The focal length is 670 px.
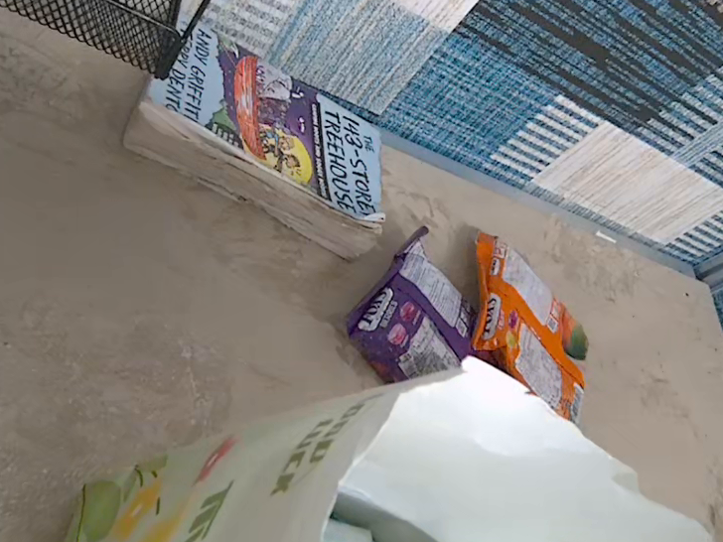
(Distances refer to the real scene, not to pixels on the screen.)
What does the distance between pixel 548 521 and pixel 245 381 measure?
24.6 centimetres

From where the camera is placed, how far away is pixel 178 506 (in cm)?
20.0

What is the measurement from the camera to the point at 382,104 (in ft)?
2.124

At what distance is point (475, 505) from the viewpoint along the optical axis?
0.256 meters

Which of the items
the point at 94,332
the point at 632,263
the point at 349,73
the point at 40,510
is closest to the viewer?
the point at 40,510

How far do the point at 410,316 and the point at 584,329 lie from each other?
0.275m

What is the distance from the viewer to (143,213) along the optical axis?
45.9 centimetres

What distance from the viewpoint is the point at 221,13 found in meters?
0.549

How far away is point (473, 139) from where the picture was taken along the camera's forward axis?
0.698 m

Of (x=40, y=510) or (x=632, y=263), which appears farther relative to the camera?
(x=632, y=263)

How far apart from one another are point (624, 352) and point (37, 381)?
579 millimetres

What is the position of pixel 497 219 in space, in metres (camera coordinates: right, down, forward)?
(0.141, -0.051, 0.689)

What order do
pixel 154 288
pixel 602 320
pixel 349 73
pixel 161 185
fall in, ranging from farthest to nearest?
pixel 602 320 → pixel 349 73 → pixel 161 185 → pixel 154 288

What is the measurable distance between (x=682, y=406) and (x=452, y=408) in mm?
647

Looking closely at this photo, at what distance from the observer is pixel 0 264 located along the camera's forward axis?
0.392 m

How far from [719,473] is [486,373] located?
2.231 ft

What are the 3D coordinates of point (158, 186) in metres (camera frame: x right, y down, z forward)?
(-0.143, -0.057, 0.473)

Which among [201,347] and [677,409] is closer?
[201,347]

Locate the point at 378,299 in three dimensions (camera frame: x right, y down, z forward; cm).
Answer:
(1.3, 1.9, 50.6)

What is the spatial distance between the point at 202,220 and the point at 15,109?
0.136 metres

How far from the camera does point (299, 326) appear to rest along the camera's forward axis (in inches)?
19.37

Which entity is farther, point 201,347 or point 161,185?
point 161,185

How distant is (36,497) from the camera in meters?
0.357
